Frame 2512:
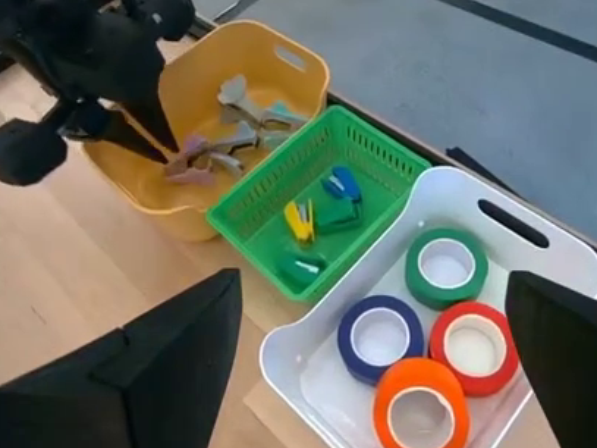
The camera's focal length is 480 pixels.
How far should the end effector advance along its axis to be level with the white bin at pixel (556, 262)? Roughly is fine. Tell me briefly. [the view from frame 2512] Looks like 20 centimetres.
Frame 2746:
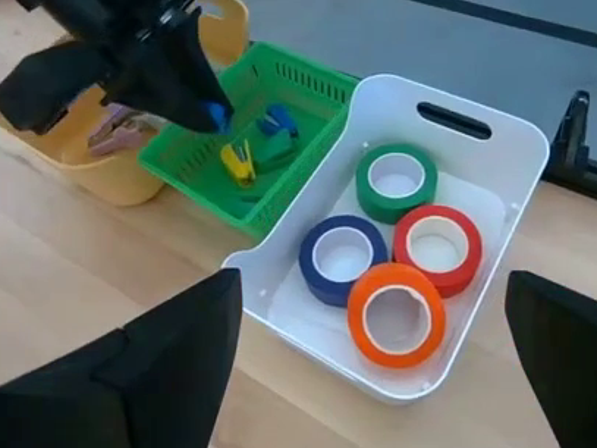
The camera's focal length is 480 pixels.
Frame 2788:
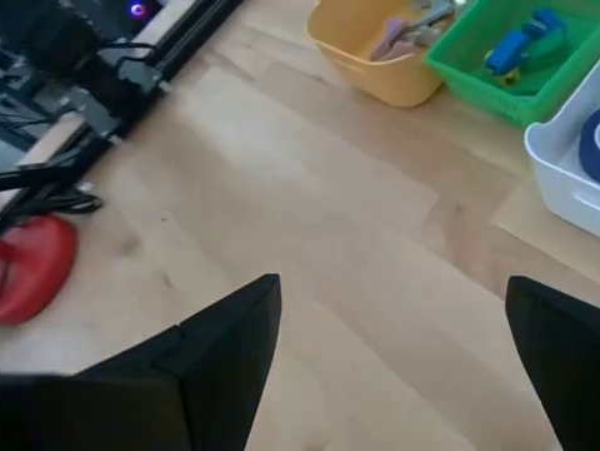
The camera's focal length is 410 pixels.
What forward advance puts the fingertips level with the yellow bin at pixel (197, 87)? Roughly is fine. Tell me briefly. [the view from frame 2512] 39 centimetres from the fingertips.
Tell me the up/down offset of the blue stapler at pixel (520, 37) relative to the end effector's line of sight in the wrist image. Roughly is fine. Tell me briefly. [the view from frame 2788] Go 8 centimetres up.
